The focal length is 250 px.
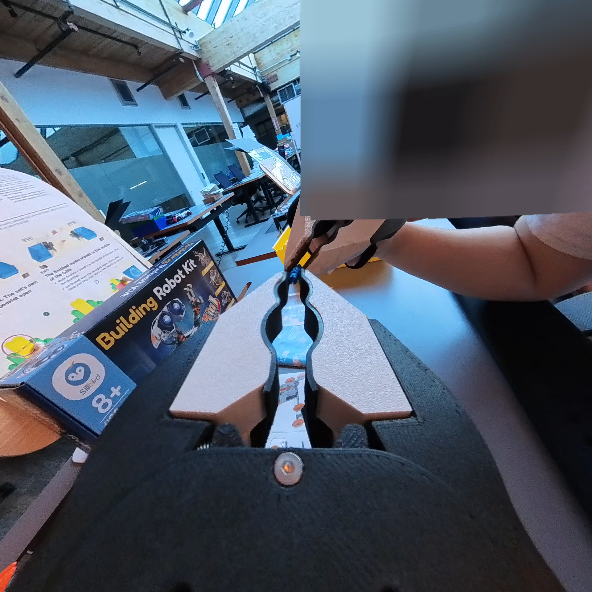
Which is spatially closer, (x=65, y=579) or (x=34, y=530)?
(x=65, y=579)

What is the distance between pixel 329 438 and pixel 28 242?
501mm

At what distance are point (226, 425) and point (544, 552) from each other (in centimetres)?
29.1

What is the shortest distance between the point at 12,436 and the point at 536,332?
620 millimetres

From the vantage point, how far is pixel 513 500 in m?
0.215

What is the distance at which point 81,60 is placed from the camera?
418.5cm

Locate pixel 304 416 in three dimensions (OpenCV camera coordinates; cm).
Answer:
(1.2, 16.6, 34.2)

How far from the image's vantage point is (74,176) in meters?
3.839

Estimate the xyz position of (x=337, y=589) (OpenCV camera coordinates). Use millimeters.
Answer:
(6, 44, 37)

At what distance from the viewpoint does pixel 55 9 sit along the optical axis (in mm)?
3226

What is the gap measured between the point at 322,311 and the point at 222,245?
177.57 inches

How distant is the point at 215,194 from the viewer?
3.121 m

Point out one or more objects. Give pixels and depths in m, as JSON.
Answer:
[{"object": "blue robot kit box", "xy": [154, 320], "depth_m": 0.342}]

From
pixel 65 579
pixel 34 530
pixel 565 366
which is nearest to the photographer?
pixel 65 579

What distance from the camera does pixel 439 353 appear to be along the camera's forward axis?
0.356 meters

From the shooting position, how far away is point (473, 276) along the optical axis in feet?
1.020

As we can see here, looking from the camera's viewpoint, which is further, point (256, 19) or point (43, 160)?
point (256, 19)

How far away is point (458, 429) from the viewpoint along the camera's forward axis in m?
0.060
